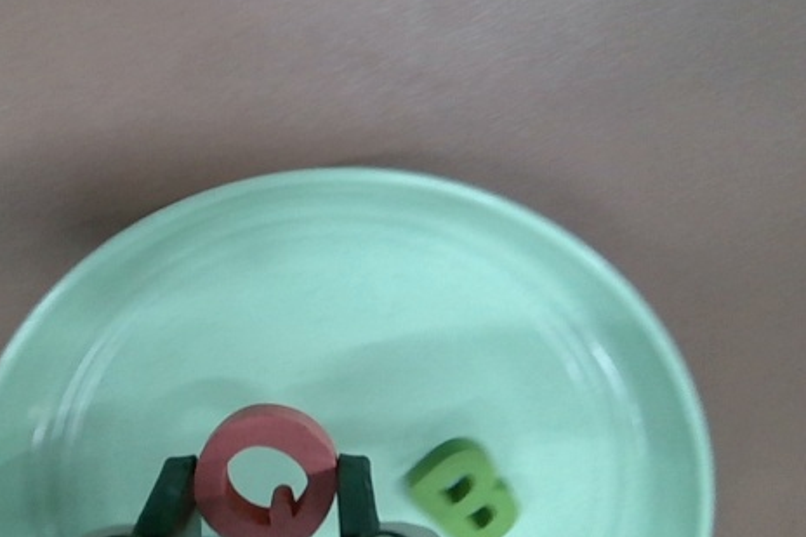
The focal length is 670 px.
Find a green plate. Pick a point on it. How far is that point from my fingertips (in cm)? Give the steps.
Where the fingertips would meet: at (265, 492), depth ≈ 16.4 cm
Green plate: at (403, 306), depth ≈ 18.8 cm
Forward = object depth - fingertip depth = 18.8 - 16.4 = 2.4 cm
Right of the fingertips ≈ 3.7 cm
Down from the fingertips ≈ -4.3 cm
Straight-line distance = √(forward² + right² + down²) = √(2.4² + 3.7² + (-4.3)²) = 6.2 cm
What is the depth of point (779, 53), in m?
0.179
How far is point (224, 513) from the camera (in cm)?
15.0
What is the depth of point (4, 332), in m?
0.192
